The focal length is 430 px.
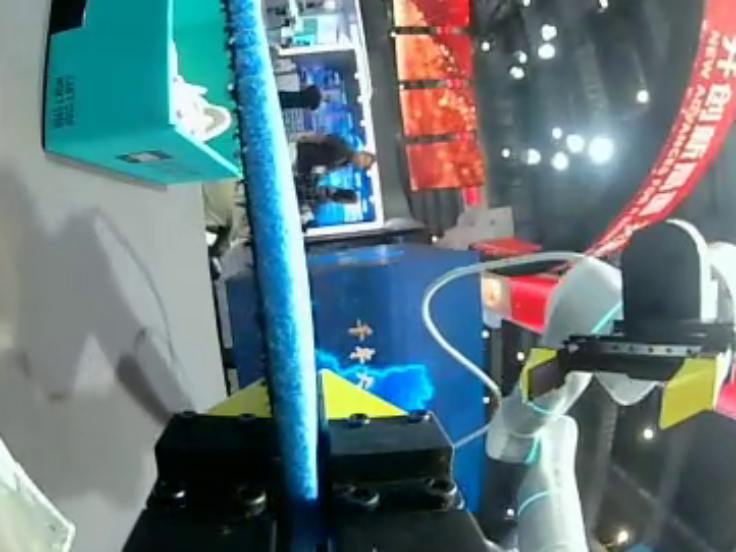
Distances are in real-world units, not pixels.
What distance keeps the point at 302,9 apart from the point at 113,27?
23.169 feet

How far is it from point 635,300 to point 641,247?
0.037 metres

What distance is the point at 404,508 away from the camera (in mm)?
63

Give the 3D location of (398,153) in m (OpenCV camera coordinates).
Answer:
(0.512, -1.959, 6.770)

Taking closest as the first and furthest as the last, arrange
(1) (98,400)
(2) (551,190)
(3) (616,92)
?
(1) (98,400), (3) (616,92), (2) (551,190)

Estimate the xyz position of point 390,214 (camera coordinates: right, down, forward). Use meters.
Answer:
(0.365, -0.981, 6.923)

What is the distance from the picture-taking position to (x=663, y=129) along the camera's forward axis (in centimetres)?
367.5

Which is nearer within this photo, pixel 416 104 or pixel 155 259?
pixel 155 259

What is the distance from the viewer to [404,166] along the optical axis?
6.816 metres

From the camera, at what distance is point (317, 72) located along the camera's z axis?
633.1cm

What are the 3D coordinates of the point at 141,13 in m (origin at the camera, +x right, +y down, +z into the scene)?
(-0.205, -0.237, 0.301)

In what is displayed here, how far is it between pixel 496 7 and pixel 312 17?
10.099ft

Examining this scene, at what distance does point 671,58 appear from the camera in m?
3.306

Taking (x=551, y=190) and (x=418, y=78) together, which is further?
(x=418, y=78)

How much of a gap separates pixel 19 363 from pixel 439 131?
7.051m

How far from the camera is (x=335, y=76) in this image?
251.12 inches

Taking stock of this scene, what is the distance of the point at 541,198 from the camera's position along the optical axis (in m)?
5.997

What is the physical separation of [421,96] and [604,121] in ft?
10.216

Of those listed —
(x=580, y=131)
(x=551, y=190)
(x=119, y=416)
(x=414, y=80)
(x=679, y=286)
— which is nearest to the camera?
(x=679, y=286)

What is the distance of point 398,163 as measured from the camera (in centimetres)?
680.6

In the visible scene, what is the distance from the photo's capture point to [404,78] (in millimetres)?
6465

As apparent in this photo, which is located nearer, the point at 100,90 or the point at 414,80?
the point at 100,90

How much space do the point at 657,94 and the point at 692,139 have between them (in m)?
1.010
